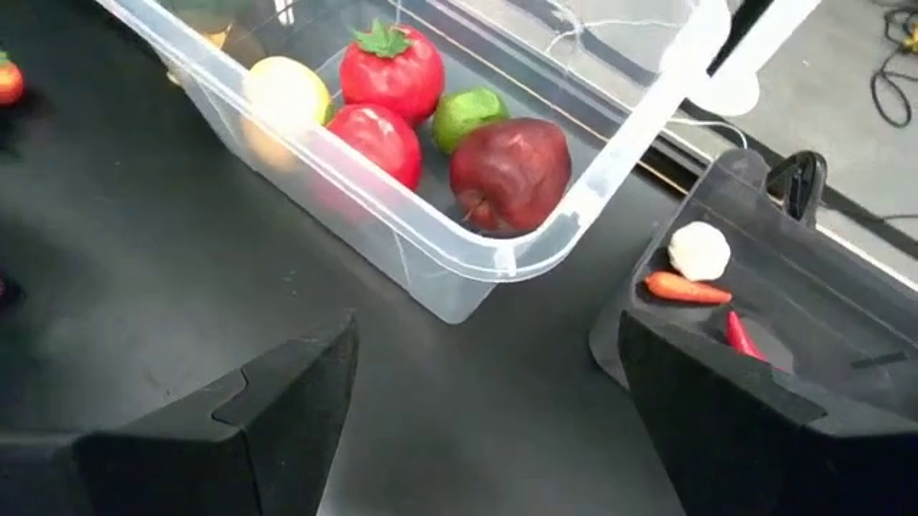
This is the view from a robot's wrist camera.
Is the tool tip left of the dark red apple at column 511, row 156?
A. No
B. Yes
B

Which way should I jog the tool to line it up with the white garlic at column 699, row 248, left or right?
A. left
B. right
B

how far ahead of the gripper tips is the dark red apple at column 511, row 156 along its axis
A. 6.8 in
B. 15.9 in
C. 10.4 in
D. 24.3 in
A

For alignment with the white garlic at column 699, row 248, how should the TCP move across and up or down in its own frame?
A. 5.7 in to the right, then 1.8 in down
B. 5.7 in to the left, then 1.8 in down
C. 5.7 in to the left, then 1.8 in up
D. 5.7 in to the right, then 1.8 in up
A

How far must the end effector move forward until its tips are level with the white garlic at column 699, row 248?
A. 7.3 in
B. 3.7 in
A

